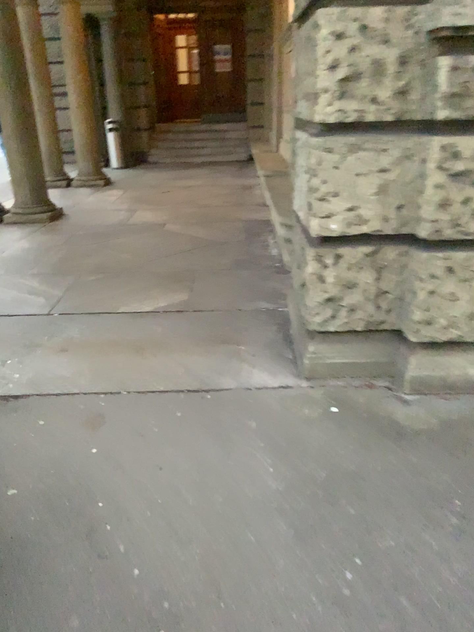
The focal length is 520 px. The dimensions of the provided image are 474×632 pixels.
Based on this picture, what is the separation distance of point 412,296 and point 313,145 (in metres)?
0.88

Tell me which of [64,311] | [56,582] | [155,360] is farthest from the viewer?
[64,311]

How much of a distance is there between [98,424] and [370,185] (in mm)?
1695

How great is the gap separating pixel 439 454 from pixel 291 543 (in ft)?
2.63

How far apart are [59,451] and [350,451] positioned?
49.9 inches

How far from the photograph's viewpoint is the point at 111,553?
1.78 meters

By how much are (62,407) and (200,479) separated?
90cm

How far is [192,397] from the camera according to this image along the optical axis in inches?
106

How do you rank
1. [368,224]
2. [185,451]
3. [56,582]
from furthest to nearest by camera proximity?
[368,224], [185,451], [56,582]

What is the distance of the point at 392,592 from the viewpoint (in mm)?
1615

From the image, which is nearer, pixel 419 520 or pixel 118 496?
pixel 419 520

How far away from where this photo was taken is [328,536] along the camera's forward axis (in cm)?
183

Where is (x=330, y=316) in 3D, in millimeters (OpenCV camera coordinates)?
(490, 36, 2707)

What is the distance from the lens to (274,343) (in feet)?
10.6

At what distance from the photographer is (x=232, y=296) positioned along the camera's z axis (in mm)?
3949

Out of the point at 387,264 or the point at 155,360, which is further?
the point at 155,360

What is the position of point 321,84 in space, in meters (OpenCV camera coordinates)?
(0.37, -0.99, 2.29)

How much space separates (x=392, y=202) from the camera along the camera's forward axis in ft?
8.03

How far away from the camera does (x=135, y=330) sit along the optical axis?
3.42 meters

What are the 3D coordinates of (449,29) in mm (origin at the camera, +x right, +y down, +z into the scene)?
(857, -1123, 2105)

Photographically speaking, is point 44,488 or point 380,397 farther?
point 380,397

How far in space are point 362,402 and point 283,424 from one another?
1.44 ft

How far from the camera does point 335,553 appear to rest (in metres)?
1.76
